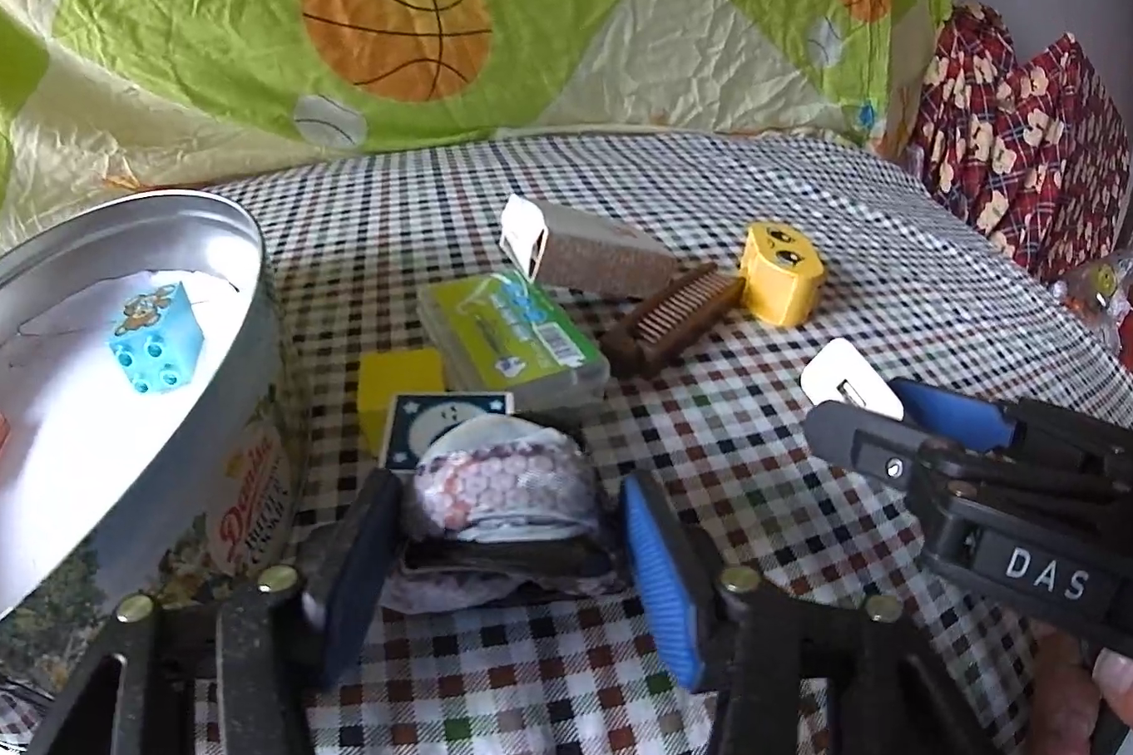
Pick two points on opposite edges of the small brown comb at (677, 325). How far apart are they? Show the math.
True span ≈ 2.8 cm
Endpoints: (652, 295), (692, 342)
Span in the image = sqrt((692 - 652)^2 + (342 - 295)^2) = 62 px
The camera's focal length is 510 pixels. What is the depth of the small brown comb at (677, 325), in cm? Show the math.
Distance from the camera = focal length * true span / span in the image = 510 * 2.8 / 62 = 23.0 cm
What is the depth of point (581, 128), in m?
0.458
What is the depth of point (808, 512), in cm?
14.9
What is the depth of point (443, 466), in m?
0.110
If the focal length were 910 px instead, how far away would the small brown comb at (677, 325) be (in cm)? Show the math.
Distance from the camera = focal length * true span / span in the image = 910 * 2.8 / 62 = 41.1 cm
